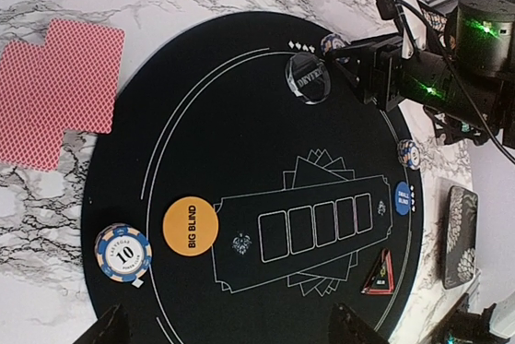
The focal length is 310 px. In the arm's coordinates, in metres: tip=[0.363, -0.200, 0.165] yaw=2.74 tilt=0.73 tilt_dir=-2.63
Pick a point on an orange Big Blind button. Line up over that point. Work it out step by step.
Orange Big Blind button: pixel (190, 220)
Going straight down, the gripper lands at: (138, 258)
Gap right in the picture ≈ 0.047 m
Gap up in the picture ≈ 0.025 m
Picture right, in the arm's axes = (cos(yaw), sin(yaw)) = (cos(2.74), sin(2.74)) = (-0.920, 0.391)
Picture up, in the arm's axes = (-sin(yaw), cos(yaw)) = (-0.391, -0.920)
Move = gap right × picture right + gap up × picture up = 0.047 × (-0.920, 0.391) + 0.025 × (-0.391, -0.920) = (-0.053, -0.005) m
New position = tip + move = (0.363, -0.200) + (-0.053, -0.005) = (0.310, -0.205) m
Length of the move = √((-0.053)² + (-0.005)²) = 0.053 m
Lined up to begin with (within 0.02 m)? 0.053 ≥ 0.02, so no
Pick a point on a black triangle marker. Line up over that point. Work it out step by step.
Black triangle marker: pixel (380, 279)
Going straight down, the gripper lands at: (138, 258)
Gap right in the picture ≈ 0.309 m
Gap up in the picture ≈ -0.071 m
Picture right, in the arm's axes = (cos(yaw), sin(yaw)) = (cos(2.74), sin(2.74)) = (-0.920, 0.391)
Picture up, in the arm's axes = (-sin(yaw), cos(yaw)) = (-0.391, -0.920)
Move = gap right × picture right + gap up × picture up = 0.309 × (-0.920, 0.391) + (-0.071) × (-0.391, -0.920) = (-0.257, 0.186) m
New position = tip + move = (0.363, -0.200) + (-0.257, 0.186) = (0.106, -0.014) m
Length of the move = √((-0.257)² + 0.186²) = 0.317 m
Lined up to begin with (within 0.02 m)? 0.317 ≥ 0.02, so no
